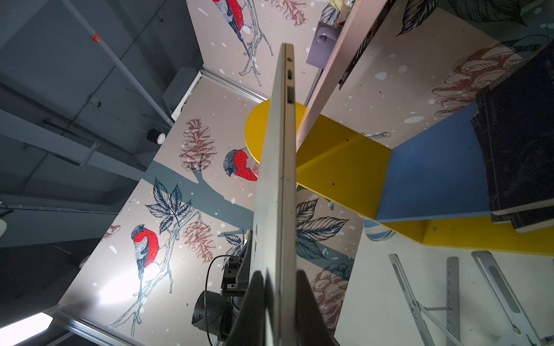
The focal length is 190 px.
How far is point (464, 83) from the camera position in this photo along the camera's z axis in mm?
536

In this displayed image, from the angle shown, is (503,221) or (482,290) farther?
(482,290)

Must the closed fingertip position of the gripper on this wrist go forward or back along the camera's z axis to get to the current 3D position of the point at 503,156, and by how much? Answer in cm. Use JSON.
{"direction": "forward", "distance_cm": 14.4}

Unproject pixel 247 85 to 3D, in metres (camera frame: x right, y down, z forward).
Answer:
(-0.143, -0.379, 0.920)

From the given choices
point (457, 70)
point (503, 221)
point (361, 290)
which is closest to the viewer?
point (503, 221)

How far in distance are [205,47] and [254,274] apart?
94.2 cm

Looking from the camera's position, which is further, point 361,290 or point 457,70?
point 361,290

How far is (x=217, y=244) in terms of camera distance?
2.644 feet

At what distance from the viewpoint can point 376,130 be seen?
82.8cm

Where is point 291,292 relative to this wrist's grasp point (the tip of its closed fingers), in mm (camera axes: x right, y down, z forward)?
(5, -7, -21)

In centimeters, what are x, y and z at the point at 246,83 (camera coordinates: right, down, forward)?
(-14.6, -38.2, 91.1)

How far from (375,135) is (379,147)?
13.89 inches

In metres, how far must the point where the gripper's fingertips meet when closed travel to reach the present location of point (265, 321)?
0.018

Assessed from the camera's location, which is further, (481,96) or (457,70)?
(457,70)

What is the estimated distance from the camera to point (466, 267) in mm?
385

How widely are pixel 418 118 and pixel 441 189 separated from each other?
0.469 m

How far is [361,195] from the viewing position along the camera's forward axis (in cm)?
49.6

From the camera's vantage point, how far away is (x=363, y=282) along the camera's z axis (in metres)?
0.657

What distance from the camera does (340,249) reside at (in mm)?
838

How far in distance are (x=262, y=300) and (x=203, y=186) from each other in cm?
83.5

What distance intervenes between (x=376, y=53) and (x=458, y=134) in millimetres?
339

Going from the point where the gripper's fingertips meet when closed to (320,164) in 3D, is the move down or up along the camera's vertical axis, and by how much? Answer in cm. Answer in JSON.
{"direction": "up", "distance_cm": 6.8}

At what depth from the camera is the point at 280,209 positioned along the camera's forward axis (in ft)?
0.280

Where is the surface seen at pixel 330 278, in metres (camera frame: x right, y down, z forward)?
(0.220, 0.417, 0.811)

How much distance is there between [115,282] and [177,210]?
1.029 ft

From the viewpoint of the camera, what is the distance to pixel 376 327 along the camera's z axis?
1.750 ft

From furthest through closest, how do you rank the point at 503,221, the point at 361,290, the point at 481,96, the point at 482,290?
the point at 361,290 > the point at 482,290 > the point at 481,96 > the point at 503,221
